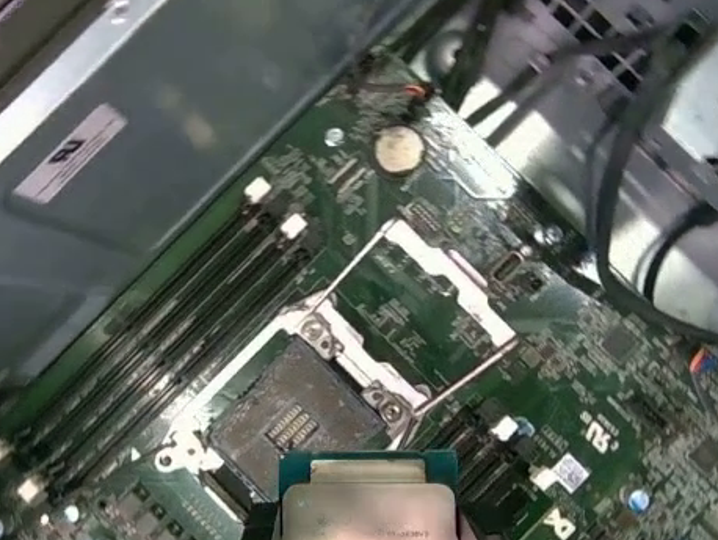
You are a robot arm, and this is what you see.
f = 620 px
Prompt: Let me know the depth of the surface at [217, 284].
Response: 259 millimetres

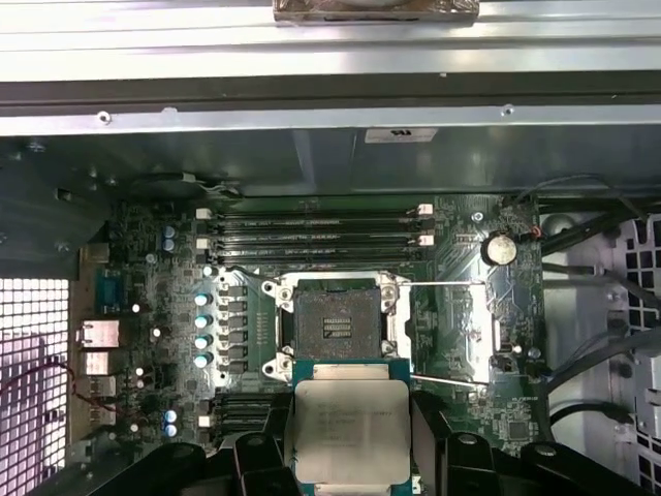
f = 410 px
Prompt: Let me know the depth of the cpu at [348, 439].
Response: 153 millimetres

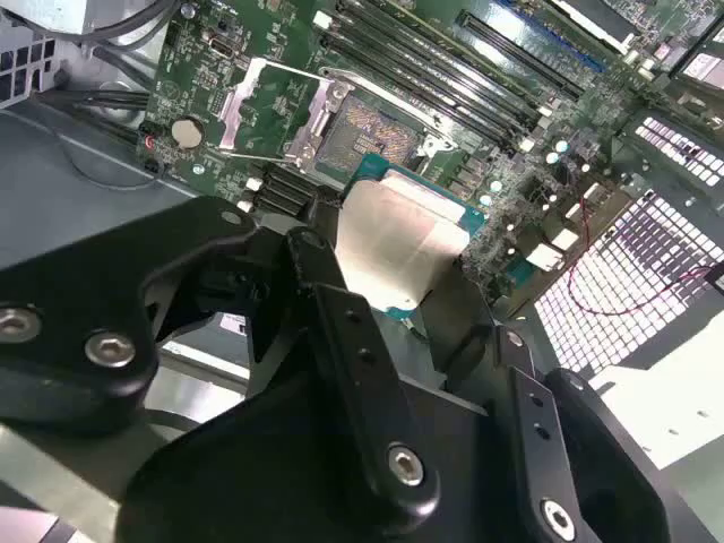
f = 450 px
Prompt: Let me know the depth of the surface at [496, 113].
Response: 293 millimetres

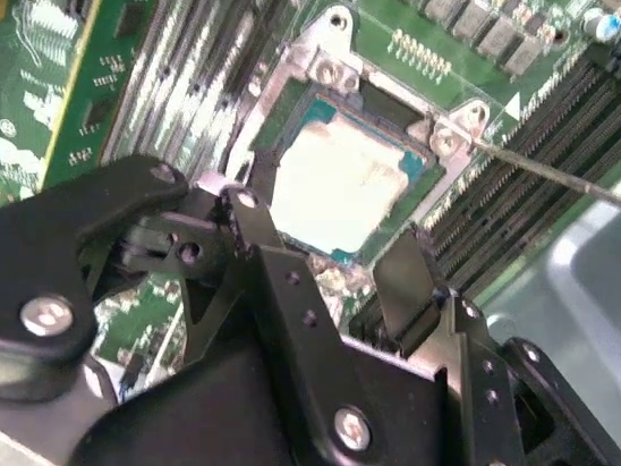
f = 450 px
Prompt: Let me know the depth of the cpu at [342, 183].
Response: 159 millimetres

